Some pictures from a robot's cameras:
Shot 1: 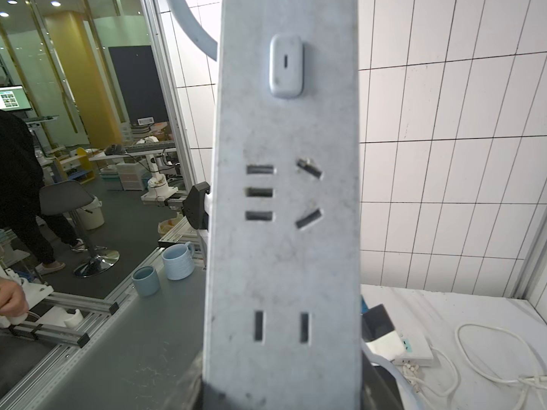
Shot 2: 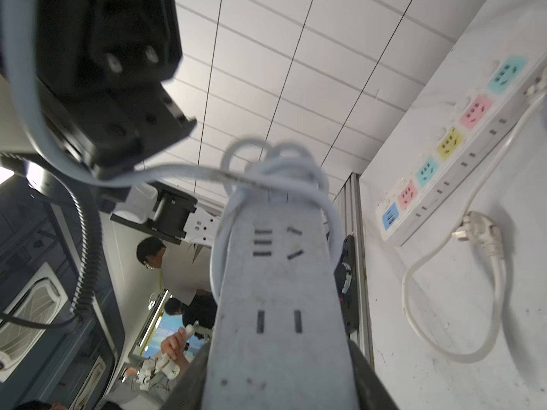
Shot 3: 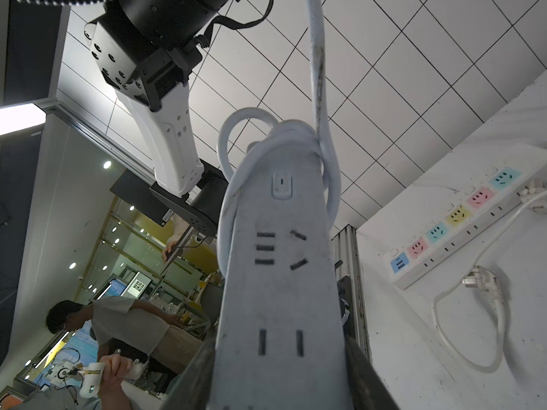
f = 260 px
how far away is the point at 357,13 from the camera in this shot 55.0 centimeters.
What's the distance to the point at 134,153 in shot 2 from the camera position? 12.1 centimeters.
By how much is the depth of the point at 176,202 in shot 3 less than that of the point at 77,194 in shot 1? 157.2 centimeters.
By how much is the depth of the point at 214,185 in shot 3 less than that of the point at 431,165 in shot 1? 22.5 centimeters.
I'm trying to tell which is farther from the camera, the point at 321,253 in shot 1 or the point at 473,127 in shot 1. The point at 473,127 in shot 1.
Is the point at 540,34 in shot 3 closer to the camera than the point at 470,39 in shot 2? No.
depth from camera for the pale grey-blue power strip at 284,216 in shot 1 7.3 centimeters.
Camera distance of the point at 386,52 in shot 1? 59.2 centimeters.
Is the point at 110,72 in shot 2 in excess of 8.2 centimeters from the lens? Yes.
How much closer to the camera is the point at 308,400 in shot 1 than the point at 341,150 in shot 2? 60.0 centimeters.
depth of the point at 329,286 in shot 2 9.6 centimeters.
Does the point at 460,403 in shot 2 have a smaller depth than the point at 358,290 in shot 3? Yes.
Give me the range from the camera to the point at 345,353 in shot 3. 8.4 centimeters.
